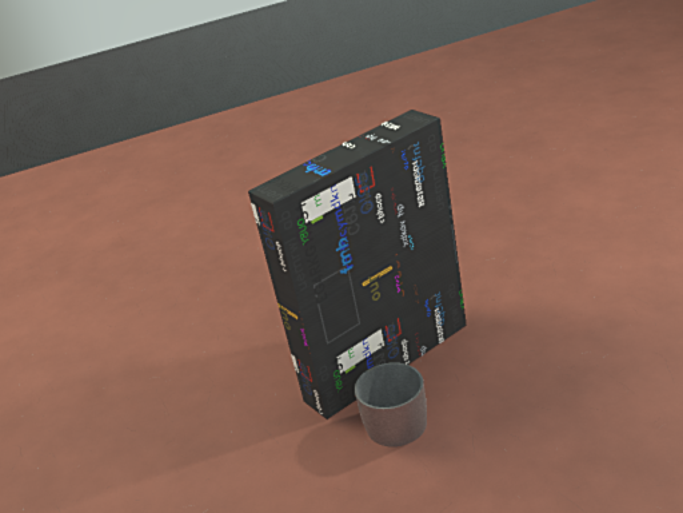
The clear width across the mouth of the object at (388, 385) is 1.8 inches.
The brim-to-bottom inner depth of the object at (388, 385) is 1.3 inches.
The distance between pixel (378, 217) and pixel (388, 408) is 5.1 inches.
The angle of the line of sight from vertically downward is 59 deg.
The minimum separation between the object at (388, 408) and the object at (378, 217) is 0.7 inches.
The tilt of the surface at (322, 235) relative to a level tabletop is 90 deg.
